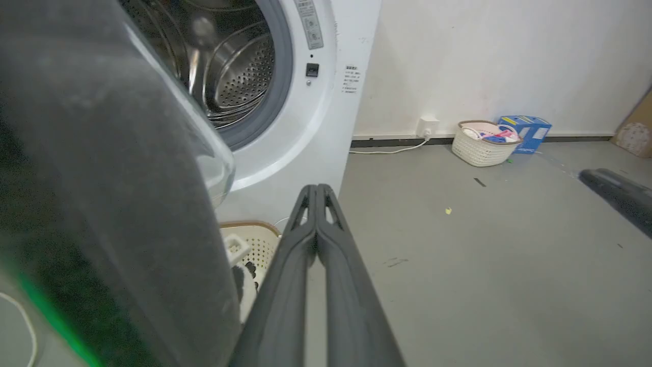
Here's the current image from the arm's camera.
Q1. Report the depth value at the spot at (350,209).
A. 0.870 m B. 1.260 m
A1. A.

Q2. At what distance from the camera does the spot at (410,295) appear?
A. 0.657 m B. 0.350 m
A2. A.

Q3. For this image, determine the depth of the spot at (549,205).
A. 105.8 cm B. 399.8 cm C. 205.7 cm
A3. A.

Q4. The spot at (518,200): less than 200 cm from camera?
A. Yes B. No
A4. A.

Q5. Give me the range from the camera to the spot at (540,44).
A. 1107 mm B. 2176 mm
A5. A.

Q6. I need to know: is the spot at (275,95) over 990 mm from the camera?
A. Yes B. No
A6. B.

